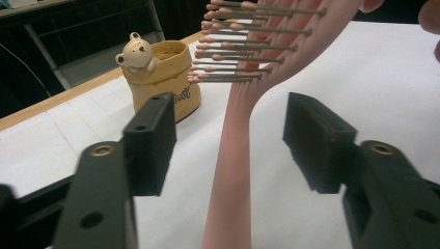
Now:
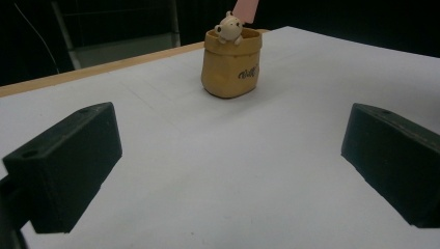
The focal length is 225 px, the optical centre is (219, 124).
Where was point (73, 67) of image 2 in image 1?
[62, 87]
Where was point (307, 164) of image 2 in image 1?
hidden
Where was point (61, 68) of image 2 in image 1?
[51, 90]
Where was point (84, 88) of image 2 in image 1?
[13, 139]
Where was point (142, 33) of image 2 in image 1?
[125, 38]
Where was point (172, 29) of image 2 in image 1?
[155, 28]
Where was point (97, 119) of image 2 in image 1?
on the gripper
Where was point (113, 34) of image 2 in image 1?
[96, 45]
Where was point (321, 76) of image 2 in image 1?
hidden
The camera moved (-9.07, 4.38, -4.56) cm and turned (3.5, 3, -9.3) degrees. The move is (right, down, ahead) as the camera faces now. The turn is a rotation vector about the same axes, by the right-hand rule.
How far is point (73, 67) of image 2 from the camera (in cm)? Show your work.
In image 1: (62, 87)
Lens distortion: small
Corrected for the turn = (62, 87) rotated by (-3.5, -3, 9.3) degrees = (53, 73)
Parallax in x = 53 - 73 = -20 px
Pixels from centre = 53 - 219 = -166 px
Depth = (focal length × move right - pixels from centre × move ahead) / parallax = (225 × (-9.07) - (-166) × (-4.56)) / (-20) = (-2040.75 - 756.96) / (-20) = -2797.71 / (-20) = 139.9 cm
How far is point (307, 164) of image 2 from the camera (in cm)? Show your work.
In image 1: hidden, so can't triangulate
Depth by eye ≈ 20.9 cm
